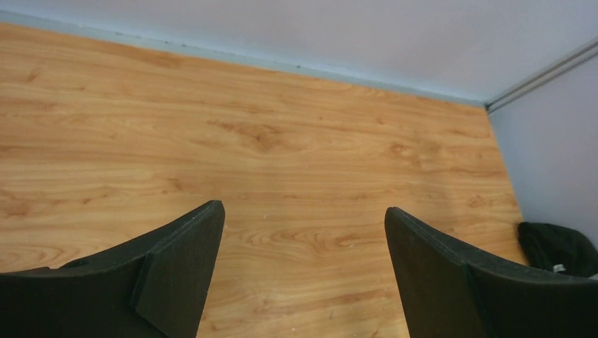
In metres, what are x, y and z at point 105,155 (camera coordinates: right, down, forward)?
(-0.284, -0.024, 0.430)

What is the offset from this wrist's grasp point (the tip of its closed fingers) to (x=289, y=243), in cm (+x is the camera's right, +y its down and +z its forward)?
(-2.4, 9.9, 34.7)

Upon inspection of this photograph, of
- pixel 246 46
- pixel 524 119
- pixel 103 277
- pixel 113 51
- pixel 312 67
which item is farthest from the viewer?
pixel 524 119

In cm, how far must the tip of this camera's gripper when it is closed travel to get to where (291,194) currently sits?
38.0

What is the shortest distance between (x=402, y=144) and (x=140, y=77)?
20.86 inches

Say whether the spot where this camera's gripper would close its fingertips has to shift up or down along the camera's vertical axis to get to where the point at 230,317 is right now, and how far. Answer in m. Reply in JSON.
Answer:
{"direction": "down", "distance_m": 0.186}

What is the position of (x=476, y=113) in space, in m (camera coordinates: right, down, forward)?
(0.481, -0.165, 0.845)

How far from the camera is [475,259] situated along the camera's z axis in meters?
0.081

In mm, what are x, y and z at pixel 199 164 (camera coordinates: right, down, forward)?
(-166, -12, 482)

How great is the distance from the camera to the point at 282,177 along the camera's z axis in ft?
1.744

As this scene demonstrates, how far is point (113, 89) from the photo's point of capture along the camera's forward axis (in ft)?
1.531

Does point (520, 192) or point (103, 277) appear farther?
point (520, 192)

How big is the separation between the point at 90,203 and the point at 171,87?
8.69 inches

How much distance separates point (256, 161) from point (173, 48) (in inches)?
9.81

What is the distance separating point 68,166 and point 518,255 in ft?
2.962

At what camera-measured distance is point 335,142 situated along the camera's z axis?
0.605m

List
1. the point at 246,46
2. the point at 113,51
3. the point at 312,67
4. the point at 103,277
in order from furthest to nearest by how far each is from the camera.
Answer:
the point at 312,67 > the point at 246,46 > the point at 113,51 > the point at 103,277

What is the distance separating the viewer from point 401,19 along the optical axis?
560 mm

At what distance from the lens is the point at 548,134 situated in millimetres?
781

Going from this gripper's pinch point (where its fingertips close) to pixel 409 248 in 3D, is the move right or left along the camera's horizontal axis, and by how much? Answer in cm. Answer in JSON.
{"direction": "right", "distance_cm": 4.0}

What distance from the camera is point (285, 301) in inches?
18.21

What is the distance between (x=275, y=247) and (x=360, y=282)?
0.164 meters

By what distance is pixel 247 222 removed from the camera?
48.1 centimetres

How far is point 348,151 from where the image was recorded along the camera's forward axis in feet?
2.012

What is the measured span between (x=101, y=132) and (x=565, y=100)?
1.002m

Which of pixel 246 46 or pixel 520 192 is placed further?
pixel 520 192
